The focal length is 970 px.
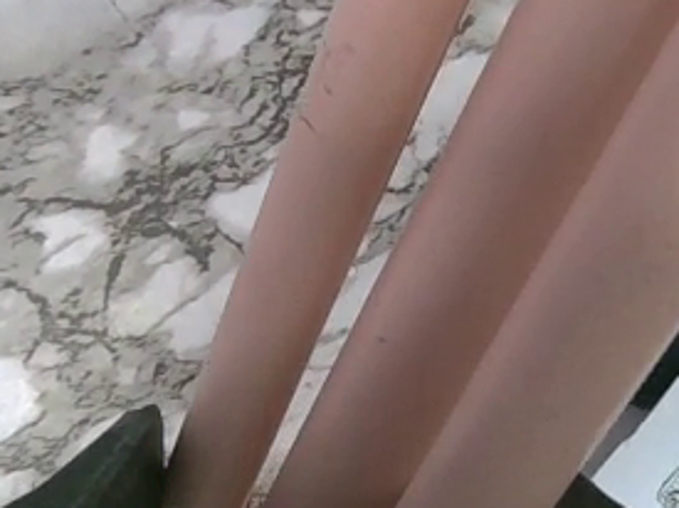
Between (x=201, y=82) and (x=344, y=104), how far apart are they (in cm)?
13.8

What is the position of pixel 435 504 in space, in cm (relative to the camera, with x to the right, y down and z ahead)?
(1.0, 2.7, 10.2)

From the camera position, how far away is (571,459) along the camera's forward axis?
97 mm

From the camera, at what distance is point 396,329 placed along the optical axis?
11.4cm

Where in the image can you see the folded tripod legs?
(492,329)

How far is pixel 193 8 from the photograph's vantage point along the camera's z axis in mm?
258

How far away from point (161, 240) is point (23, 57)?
5.7cm

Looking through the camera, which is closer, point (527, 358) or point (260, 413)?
point (527, 358)

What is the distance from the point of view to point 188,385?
0.251m

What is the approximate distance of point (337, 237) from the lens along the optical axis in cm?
12.8

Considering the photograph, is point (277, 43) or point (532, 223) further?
point (277, 43)

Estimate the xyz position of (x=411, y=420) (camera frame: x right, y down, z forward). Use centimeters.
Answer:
(0.9, 2.0, 11.5)

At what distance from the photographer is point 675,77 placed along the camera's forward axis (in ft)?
0.272

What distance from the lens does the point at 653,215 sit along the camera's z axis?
3.35 inches

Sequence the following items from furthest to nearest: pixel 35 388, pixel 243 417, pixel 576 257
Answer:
pixel 35 388 → pixel 243 417 → pixel 576 257

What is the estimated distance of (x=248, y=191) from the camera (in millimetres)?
256

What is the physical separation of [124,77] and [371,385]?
0.162 metres
